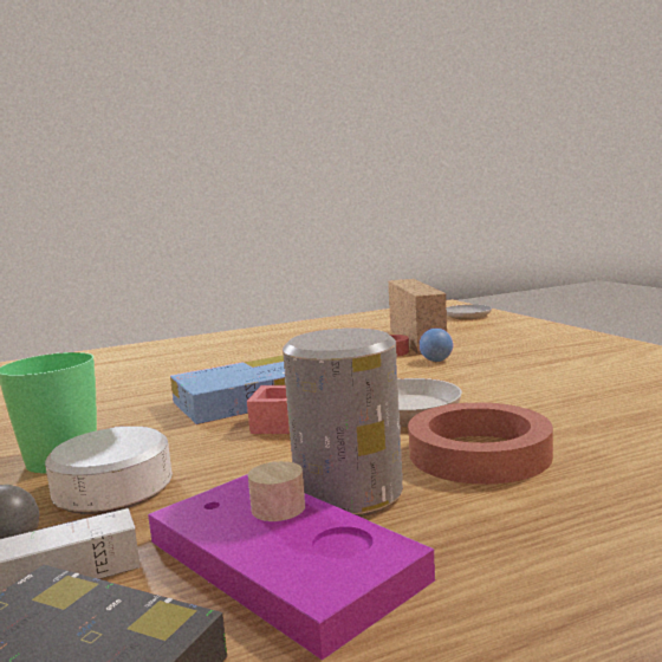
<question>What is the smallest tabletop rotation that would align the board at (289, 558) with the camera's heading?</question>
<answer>42°.</answer>
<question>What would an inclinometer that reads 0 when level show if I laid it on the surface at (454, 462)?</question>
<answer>90°.</answer>
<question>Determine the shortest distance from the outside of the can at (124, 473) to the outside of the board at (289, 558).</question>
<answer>5.1 cm.</answer>
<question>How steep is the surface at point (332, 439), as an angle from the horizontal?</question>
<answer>90°.</answer>
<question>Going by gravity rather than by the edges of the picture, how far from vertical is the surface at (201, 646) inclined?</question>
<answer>0°.</answer>
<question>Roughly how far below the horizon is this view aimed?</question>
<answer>12°.</answer>
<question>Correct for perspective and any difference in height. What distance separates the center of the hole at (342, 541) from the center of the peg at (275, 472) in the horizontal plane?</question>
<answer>5.8 cm.</answer>
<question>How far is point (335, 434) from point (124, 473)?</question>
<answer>15.2 cm.</answer>
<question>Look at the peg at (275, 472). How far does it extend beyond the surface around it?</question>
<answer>2.3 cm.</answer>
